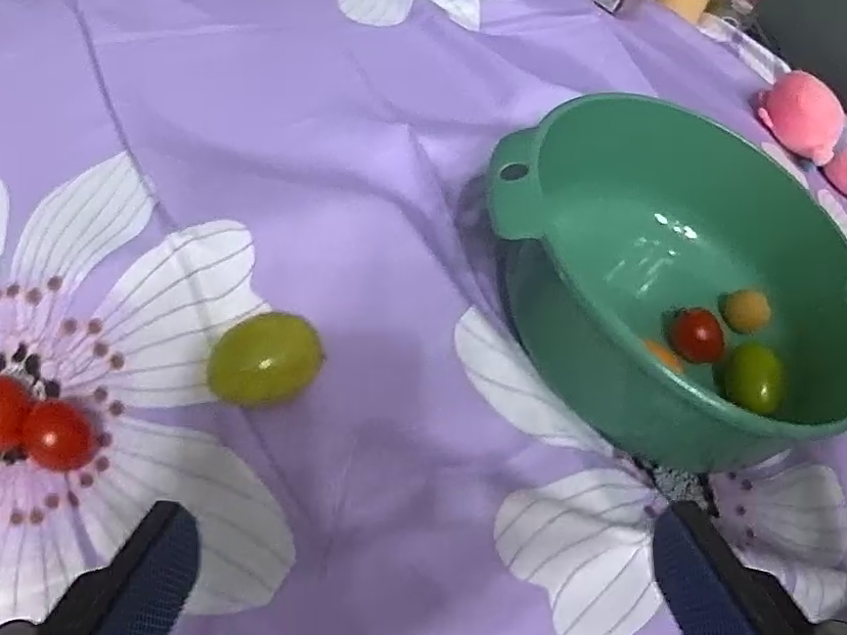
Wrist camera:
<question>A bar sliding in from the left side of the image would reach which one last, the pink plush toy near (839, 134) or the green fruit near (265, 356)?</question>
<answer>the pink plush toy</answer>
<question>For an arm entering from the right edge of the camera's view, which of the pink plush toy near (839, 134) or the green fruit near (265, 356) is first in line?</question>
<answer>the pink plush toy</answer>
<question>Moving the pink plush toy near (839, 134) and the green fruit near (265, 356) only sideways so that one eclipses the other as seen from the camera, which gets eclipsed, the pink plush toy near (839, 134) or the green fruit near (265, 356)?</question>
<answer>the pink plush toy</answer>
